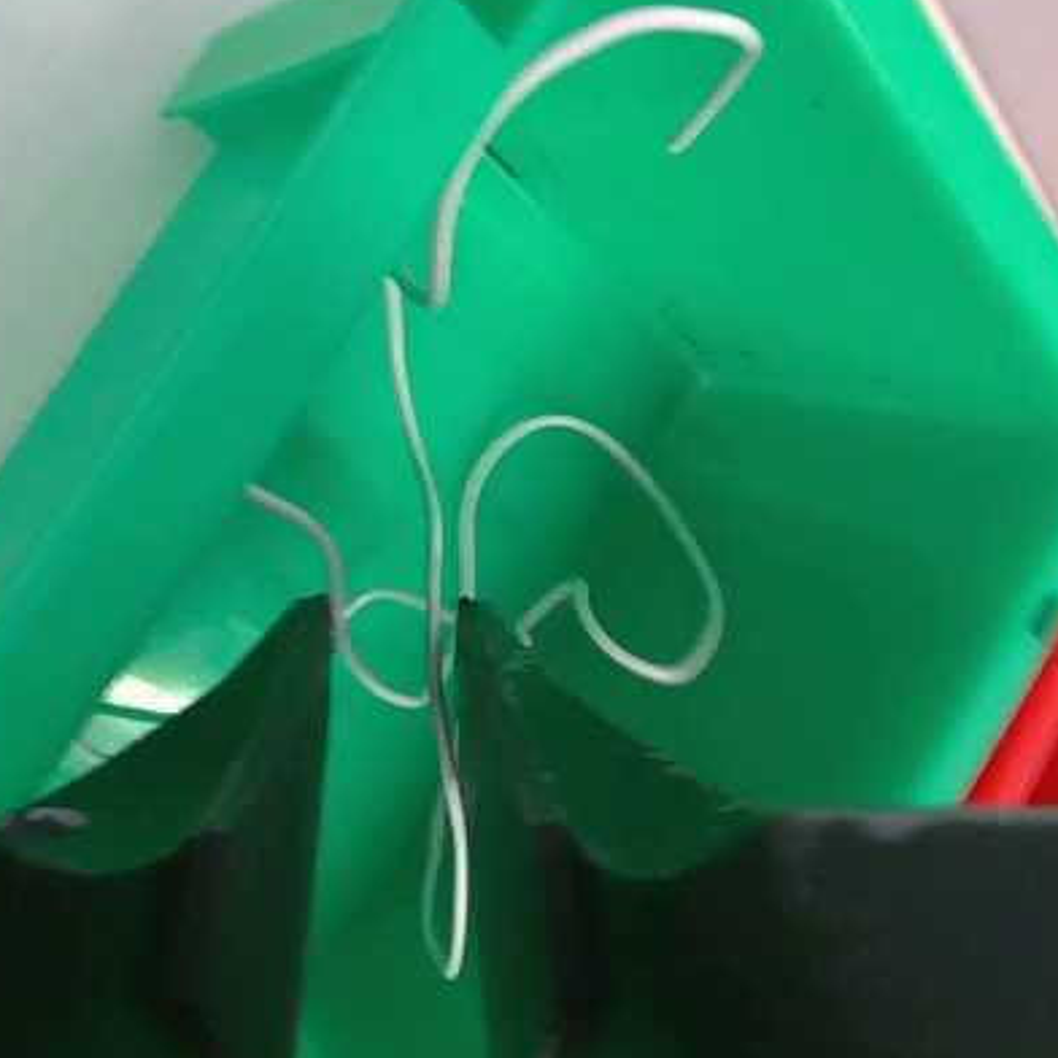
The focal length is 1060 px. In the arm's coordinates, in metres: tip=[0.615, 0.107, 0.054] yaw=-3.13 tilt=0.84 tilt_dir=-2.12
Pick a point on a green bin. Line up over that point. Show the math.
Green bin: pixel (883, 371)
Spot straight below the gripper: (294, 568)
Error right in the picture ≈ 0.076 m
Error up in the picture ≈ 0.032 m
Picture right, in the arm's axes = (cos(yaw), sin(yaw)) = (cos(-3.13), sin(-3.13)) = (-1.000, -0.012)
Picture up, in the arm's axes = (-sin(yaw), cos(yaw)) = (0.012, -1.000)
Move = error right × picture right + error up × picture up = 0.076 × (-1.000, -0.012) + 0.032 × (0.012, -1.000) = (-0.076, -0.033) m
Target = tip + move = (0.615, 0.107) + (-0.076, -0.033) = (0.539, 0.074) m
Distance to move = √((-0.076)² + (-0.033)²) = 0.083 m
Lined up already (within 0.02 m)? 0.083 ≥ 0.02, so no
